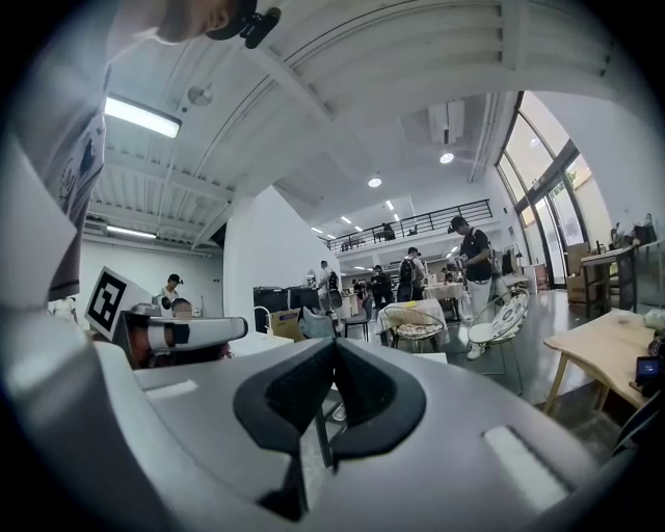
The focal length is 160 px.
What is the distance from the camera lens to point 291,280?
3.415 metres

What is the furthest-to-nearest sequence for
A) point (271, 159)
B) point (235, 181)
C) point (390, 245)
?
point (390, 245) → point (235, 181) → point (271, 159)

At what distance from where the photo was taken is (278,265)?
318.2 cm

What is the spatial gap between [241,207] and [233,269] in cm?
87.4

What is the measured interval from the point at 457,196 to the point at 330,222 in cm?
678.9

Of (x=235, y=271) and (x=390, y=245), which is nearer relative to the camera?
(x=235, y=271)

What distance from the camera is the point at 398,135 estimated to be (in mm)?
4128

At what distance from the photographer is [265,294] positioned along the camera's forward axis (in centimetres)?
219.8

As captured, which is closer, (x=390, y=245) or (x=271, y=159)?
(x=271, y=159)

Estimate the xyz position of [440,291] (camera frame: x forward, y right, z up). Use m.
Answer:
(2.549, 1.923, -0.541)

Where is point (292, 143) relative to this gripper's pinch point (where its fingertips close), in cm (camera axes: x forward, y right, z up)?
(133.3, -45.6, 133.6)

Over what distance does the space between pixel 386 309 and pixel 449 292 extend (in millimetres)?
1709

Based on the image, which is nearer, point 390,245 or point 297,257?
point 297,257

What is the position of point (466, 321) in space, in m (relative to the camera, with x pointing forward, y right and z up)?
(2.449, 2.564, -1.170)

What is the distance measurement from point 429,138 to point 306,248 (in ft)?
18.048

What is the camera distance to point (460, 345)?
169.3 cm

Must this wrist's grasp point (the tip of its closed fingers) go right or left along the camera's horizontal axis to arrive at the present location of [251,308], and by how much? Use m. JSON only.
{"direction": "left", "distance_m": 1.056}

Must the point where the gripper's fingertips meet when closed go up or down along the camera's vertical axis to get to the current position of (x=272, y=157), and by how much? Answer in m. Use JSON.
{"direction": "up", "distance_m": 1.300}

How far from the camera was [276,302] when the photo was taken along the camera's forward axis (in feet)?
7.618

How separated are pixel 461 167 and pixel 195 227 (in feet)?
30.079

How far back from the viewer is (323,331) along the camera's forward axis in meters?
1.731

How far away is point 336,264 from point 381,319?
404.8cm

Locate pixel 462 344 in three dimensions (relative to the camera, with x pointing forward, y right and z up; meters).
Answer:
(1.695, 1.791, -1.158)

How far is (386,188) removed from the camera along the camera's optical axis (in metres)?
6.814

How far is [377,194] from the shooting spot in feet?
23.902

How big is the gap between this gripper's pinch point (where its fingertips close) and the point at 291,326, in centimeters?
234.5

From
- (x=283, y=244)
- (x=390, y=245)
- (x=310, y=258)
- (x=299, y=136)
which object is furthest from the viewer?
(x=390, y=245)
